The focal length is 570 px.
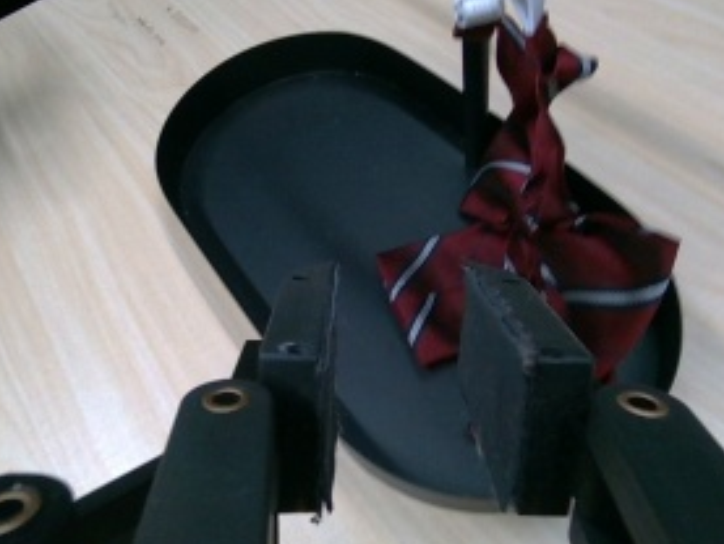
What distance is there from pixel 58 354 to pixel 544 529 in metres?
0.237

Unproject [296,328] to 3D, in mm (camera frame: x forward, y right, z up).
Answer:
(79, -9, -8)

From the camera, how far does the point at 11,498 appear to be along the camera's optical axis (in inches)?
2.19

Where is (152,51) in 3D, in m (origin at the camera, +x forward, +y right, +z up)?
(0.415, -0.156, 0.165)

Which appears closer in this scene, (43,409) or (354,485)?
(354,485)

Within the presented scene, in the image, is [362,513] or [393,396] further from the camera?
[393,396]

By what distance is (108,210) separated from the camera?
0.332 meters

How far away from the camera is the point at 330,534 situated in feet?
0.715

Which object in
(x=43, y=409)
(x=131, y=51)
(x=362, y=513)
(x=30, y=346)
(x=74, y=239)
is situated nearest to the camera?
(x=362, y=513)

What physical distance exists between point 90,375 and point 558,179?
0.230 metres

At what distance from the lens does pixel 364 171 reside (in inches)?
12.31

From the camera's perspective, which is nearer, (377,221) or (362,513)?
(362,513)

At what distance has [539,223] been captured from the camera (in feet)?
0.707

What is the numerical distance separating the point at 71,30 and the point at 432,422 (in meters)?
0.429

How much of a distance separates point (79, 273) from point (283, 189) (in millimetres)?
122

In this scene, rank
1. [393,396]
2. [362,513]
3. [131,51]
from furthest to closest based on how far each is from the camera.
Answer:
[131,51] > [393,396] > [362,513]

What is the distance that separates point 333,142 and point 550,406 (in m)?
0.277

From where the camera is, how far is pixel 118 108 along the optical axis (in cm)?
38.4

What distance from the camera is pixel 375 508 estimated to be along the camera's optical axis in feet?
0.724

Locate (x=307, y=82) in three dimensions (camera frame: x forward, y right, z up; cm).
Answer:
(36.1, -3.5, 12.1)

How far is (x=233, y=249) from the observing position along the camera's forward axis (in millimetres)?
299

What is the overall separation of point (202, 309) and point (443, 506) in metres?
0.148

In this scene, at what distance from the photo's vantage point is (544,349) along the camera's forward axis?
0.072 meters
